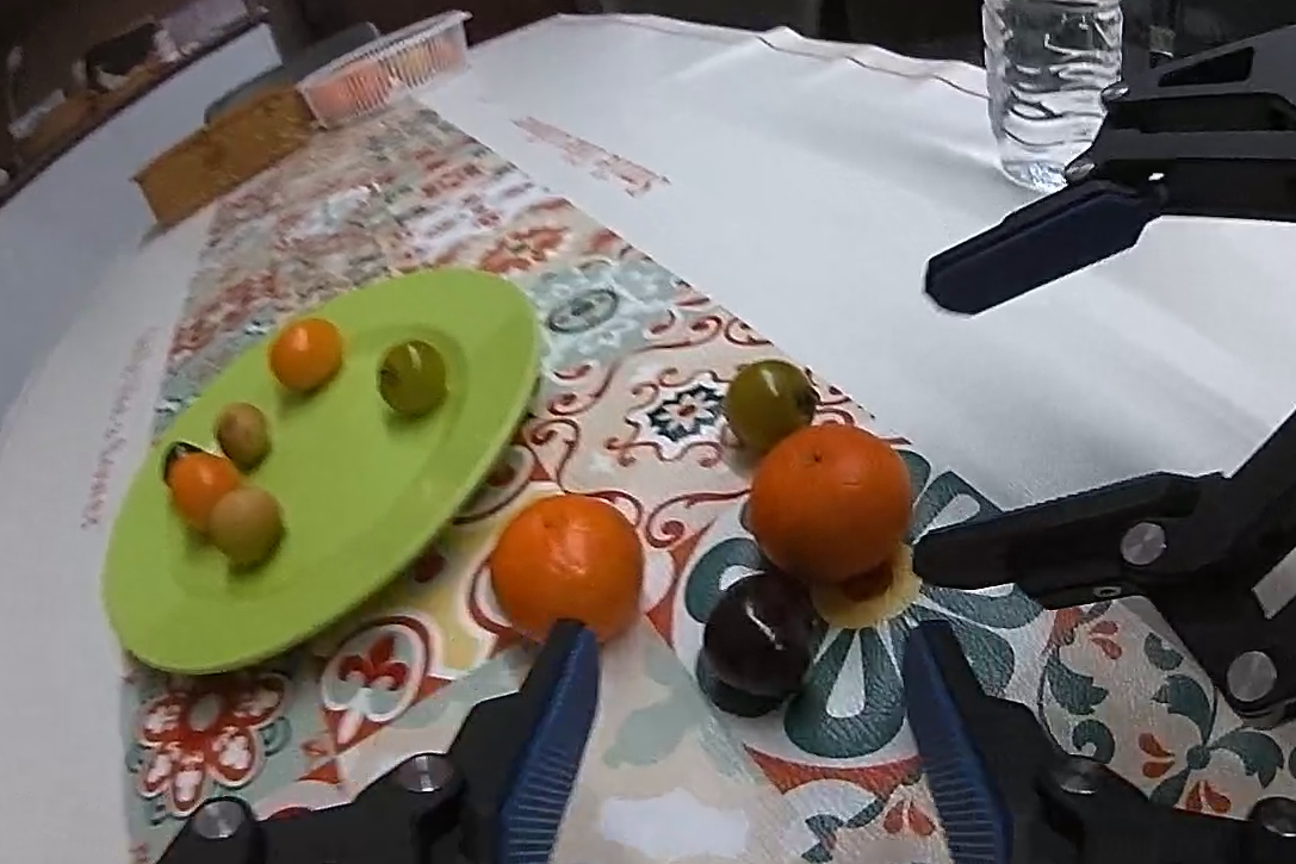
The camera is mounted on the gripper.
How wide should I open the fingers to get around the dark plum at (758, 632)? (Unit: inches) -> 1.0 inches
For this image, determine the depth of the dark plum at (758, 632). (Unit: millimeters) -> 155 millimeters
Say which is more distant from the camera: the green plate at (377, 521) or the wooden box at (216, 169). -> the wooden box
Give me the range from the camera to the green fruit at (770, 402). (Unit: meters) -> 0.209 meters
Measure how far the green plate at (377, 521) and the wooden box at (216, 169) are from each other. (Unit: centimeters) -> 86.8 centimeters
